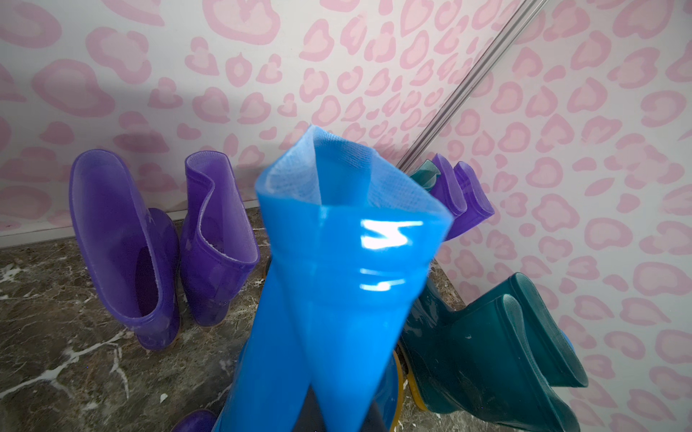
Depth comparison between the spot at (271, 88) and the spot at (467, 282): which is farther? Answer in JSON. Answer: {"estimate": "spot at (467, 282)"}
What's the camera depth reading for the spot at (208, 100) in inches? Answer in JSON. Answer: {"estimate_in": 15.4}
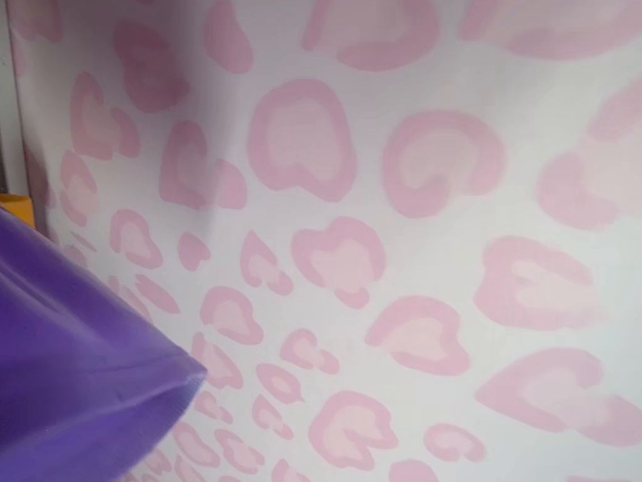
Depth comparison between the spot at (388, 144) and the spot at (311, 467): which is farther? Answer in JSON. Answer: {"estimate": "spot at (311, 467)"}
What's the camera depth reading for the spot at (404, 345) in inches? Answer in JSON. Answer: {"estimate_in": 11.6}
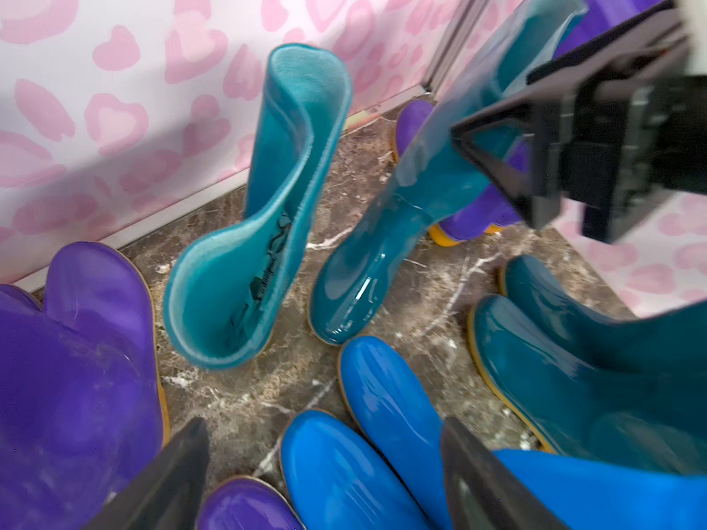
Depth comparison between the spot at (605, 26) and the spot at (425, 39): which is farther? Answer in JSON. Answer: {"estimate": "spot at (425, 39)"}
What's the camera depth reading for the spot at (131, 362) in inches? Answer in JSON. Answer: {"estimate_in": 9.8}
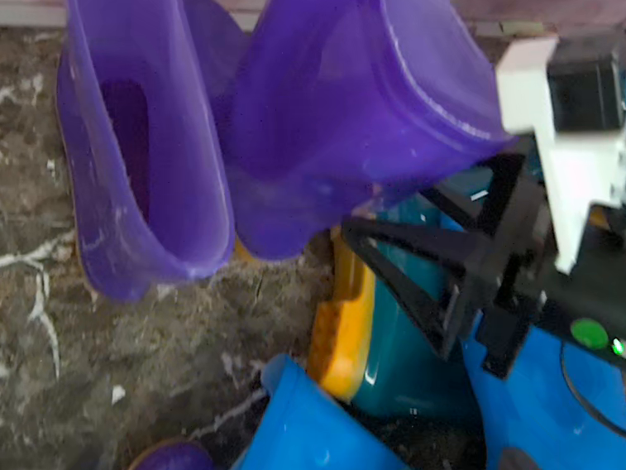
Depth comparison between the spot at (535, 280) and the spot at (113, 398): which is farther? Answer in JSON. Answer: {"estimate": "spot at (113, 398)"}
What's the camera depth reading for the spot at (410, 139) in inches? Answer in JSON. Answer: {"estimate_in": 10.5}
